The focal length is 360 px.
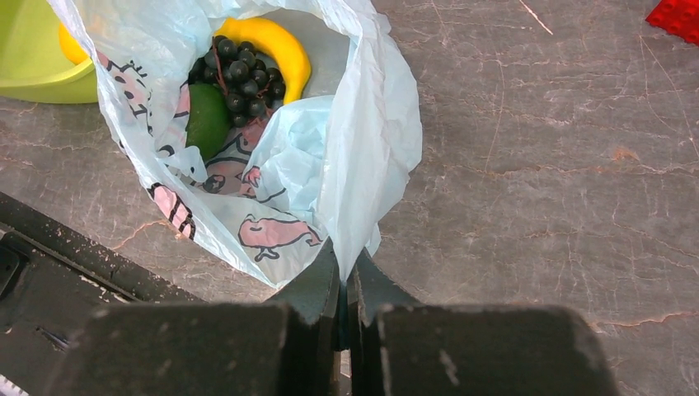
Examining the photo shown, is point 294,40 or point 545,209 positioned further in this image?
point 294,40

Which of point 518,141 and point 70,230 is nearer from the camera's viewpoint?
point 518,141

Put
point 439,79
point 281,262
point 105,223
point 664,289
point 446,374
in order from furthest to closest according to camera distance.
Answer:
point 105,223 → point 439,79 → point 664,289 → point 281,262 → point 446,374

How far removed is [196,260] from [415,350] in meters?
0.358

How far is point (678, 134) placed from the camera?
301 millimetres

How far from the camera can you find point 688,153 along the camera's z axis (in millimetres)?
296

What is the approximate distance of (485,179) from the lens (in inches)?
12.60

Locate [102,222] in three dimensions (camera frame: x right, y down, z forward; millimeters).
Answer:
(-265, 25, 381)

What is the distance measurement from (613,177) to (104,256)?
0.496m

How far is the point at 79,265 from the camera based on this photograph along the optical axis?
0.375 metres

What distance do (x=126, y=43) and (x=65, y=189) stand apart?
25.5 cm

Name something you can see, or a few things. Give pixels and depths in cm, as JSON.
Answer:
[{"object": "yellow banana", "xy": [275, 42], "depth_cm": 35.3}, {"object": "green fruit", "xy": [208, 123], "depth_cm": 32.9}]

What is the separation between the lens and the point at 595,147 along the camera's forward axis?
0.310 metres

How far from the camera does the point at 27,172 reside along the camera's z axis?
417mm

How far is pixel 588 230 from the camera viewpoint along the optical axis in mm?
294

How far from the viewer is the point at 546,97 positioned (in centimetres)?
32.9

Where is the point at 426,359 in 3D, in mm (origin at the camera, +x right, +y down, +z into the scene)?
(7, 14, 30)

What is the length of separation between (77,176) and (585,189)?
1.714ft
